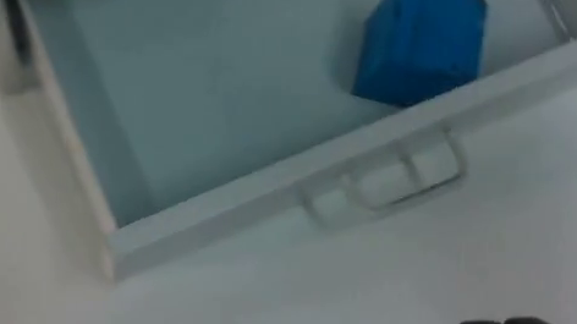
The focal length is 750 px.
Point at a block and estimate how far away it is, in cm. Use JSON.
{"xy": [419, 40], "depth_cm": 38.7}
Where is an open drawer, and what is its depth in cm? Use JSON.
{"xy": [215, 215], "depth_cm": 33.2}
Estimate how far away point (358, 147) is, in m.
0.350
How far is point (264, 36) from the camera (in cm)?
43.5
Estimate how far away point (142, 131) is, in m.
0.405
